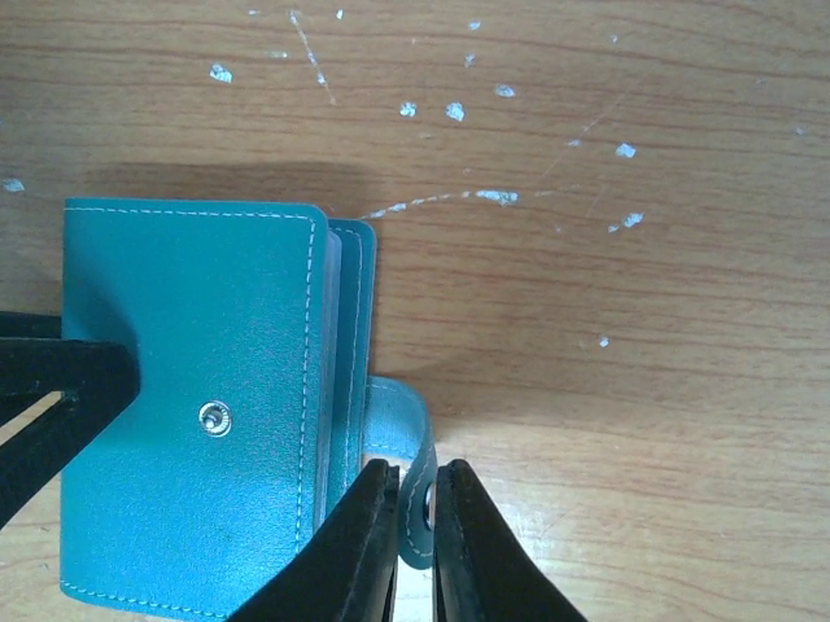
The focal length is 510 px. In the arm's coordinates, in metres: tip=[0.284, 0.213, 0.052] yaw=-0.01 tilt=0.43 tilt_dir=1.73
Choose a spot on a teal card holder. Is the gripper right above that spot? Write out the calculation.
Teal card holder: pixel (212, 480)
Spot straight below the gripper: (434, 424)
Error right in the image ≈ -0.053 m
Error up in the image ≈ -0.010 m
Image right, in the arm's axes = (cos(yaw), sin(yaw)) = (cos(-0.01), sin(-0.01)) = (1.000, -0.010)
Image up, in the arm's axes = (-sin(yaw), cos(yaw)) = (0.010, 1.000)
Move = error right × image right + error up × image up = -0.053 × (1.000, -0.010) + (-0.010) × (0.010, 1.000) = (-0.053, -0.009) m
New position = tip + move = (0.284, 0.213) + (-0.053, -0.009) = (0.231, 0.204) m
Distance to move = √((-0.053)² + (-0.009)²) = 0.054 m
Lined up (within 0.02 m)? 0.054 ≥ 0.02, so no
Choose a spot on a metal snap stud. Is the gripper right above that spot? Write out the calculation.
Metal snap stud: pixel (214, 415)
Spot straight below the gripper: (434, 424)
Error right in the image ≈ -0.051 m
Error up in the image ≈ 0.006 m
Image right, in the arm's axes = (cos(yaw), sin(yaw)) = (cos(-0.01), sin(-0.01)) = (1.000, -0.010)
Image up, in the arm's axes = (-sin(yaw), cos(yaw)) = (0.010, 1.000)
Move = error right × image right + error up × image up = -0.051 × (1.000, -0.010) + 0.006 × (0.010, 1.000) = (-0.051, 0.007) m
New position = tip + move = (0.284, 0.213) + (-0.051, 0.007) = (0.233, 0.220) m
Distance to move = √((-0.051)² + 0.007²) = 0.051 m
Lined up (within 0.02 m)? 0.051 ≥ 0.02, so no
